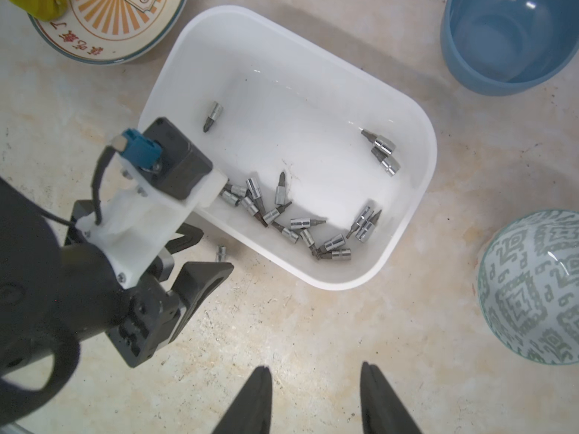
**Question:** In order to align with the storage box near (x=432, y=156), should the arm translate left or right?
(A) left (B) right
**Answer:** (B) right

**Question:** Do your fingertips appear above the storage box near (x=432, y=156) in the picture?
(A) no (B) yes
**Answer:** (A) no

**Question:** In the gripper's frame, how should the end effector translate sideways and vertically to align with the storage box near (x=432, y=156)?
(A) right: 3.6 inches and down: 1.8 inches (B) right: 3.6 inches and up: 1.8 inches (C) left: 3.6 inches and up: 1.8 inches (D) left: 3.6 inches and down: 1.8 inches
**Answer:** (B) right: 3.6 inches and up: 1.8 inches

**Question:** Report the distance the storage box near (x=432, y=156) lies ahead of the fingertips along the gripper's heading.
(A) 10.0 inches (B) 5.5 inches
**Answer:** (B) 5.5 inches

